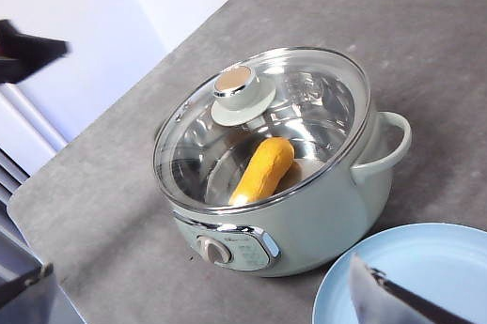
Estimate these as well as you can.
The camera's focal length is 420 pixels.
If someone blew on the plate at [445, 262] from the side facing away from the middle of the photo, which way would it drift in the image, left or right?
Answer:
left
If you had to nudge the corn at [271, 161] into the gripper's reach, which direction, left or right, in the camera frame would you nudge it?
Answer:
left
